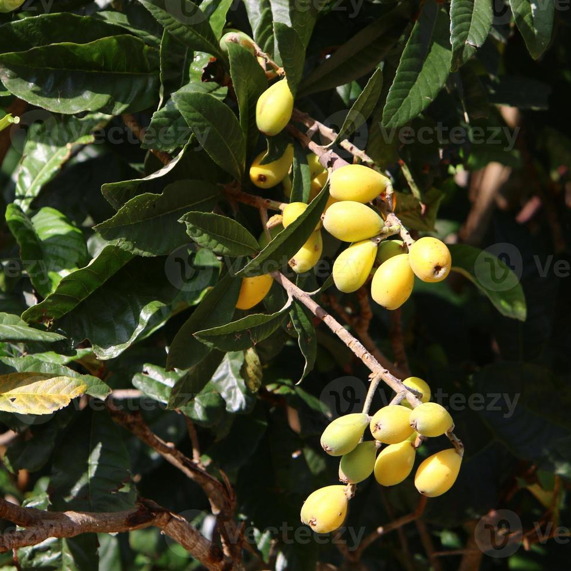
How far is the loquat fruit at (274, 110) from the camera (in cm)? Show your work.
Endpoints: (274, 82), (274, 135)
Real size ≈ 3.7 cm
Size in the image = 135 - 82 = 53 px
Focal length ≈ 2210 px
Distance from the camera = focal length × real size / size in the image = 2210 × 3.7 / 53 = 154.3 cm
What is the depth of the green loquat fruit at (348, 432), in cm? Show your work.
Endpoints: (327, 453), (366, 414)
Real size ≈ 3.7 cm
Size in the image = √((366 - 327)² + (453 - 414)²) = 55 px
Distance from the camera = focal length × real size / size in the image = 2210 × 3.7 / 55 = 148.7 cm
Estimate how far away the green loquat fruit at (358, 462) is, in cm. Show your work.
Endpoints: (359, 443), (359, 483)
Real size ≈ 2.7 cm
Size in the image = 483 - 443 = 40 px
Distance from the camera = focal length × real size / size in the image = 2210 × 2.7 / 40 = 149.2 cm
